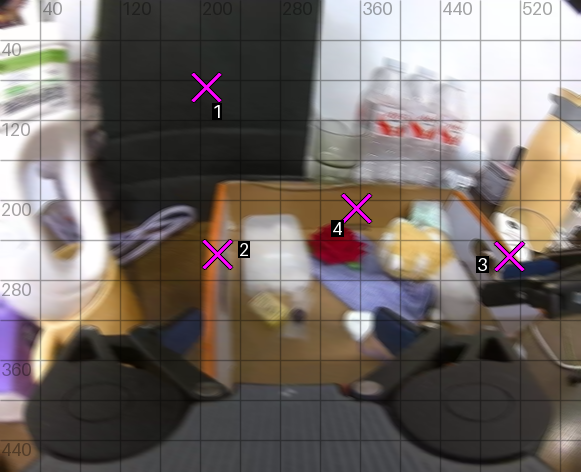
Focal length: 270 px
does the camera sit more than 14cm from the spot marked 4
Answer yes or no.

yes

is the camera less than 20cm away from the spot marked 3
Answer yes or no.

no

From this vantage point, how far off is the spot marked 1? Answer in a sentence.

Relative to the camera, the spot marked 1 sits at a depth of 24.5cm.

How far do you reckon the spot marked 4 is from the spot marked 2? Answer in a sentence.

A string stretched from the spot marked 4 to the spot marked 2 would measure 19.7cm.

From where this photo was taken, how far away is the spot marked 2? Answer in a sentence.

The z-distance from the camera to the spot marked 2 is 21.6cm.

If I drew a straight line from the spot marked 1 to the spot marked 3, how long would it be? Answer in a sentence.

The vector from the spot marked 1 to the spot marked 3 has a length of 39.4cm.

